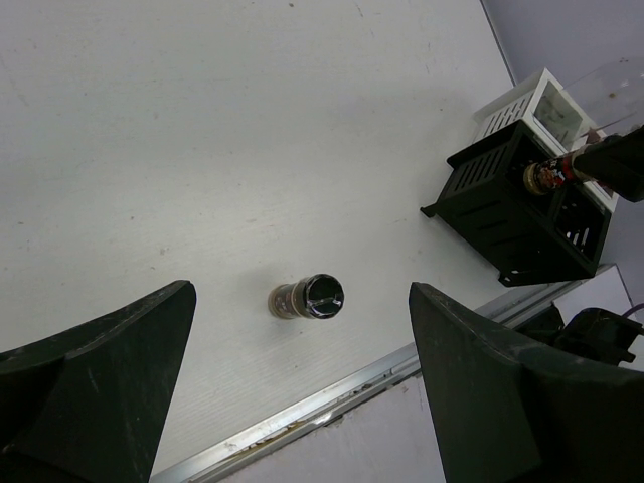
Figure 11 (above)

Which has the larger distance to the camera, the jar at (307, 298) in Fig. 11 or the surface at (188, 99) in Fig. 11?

the surface at (188, 99) in Fig. 11

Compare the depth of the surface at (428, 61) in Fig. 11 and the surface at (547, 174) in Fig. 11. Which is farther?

the surface at (428, 61) in Fig. 11

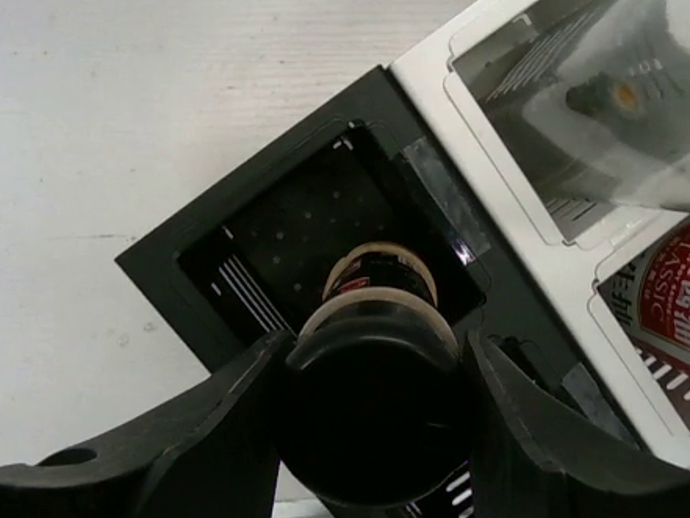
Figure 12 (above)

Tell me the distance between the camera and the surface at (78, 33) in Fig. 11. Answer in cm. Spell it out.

forty-one centimetres

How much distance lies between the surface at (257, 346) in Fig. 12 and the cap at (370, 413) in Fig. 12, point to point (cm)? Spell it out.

three centimetres

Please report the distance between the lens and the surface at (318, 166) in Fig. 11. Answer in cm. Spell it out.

fifty centimetres

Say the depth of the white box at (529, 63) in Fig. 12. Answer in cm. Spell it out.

twenty-one centimetres

